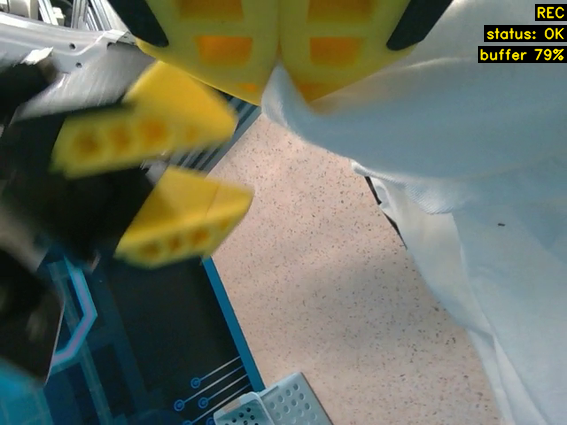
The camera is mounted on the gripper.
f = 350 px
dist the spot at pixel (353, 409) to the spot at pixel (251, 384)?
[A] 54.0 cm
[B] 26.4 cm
B
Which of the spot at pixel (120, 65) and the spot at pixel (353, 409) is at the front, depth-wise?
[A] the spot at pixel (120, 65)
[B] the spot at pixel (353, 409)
A
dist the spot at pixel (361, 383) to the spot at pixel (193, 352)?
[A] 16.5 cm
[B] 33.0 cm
B
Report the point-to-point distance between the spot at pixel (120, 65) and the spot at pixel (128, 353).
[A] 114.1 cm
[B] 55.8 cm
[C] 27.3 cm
B
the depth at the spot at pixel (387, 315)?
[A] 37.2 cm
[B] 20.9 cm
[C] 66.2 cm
A
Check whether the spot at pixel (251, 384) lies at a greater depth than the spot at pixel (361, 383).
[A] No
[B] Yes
B
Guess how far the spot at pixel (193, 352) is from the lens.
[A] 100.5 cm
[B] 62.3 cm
B
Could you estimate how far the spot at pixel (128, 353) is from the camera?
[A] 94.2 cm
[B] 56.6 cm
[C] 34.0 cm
B
